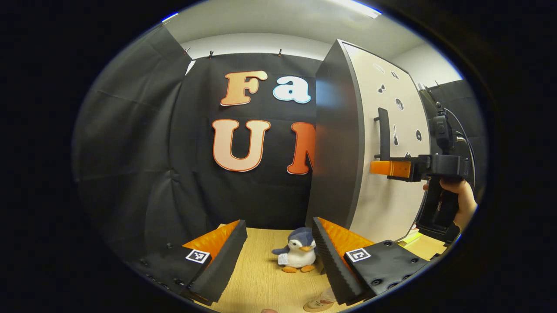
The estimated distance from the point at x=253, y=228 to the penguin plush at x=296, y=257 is 0.443 meters.
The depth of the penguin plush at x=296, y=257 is 0.351 meters.
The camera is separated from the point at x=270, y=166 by 0.725 meters.
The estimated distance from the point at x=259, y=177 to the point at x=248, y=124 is 0.332 meters.
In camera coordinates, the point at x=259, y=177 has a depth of 0.724 meters.
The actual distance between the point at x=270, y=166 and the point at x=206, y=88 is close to 0.719 meters.
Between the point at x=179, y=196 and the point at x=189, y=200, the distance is 0.073 meters.
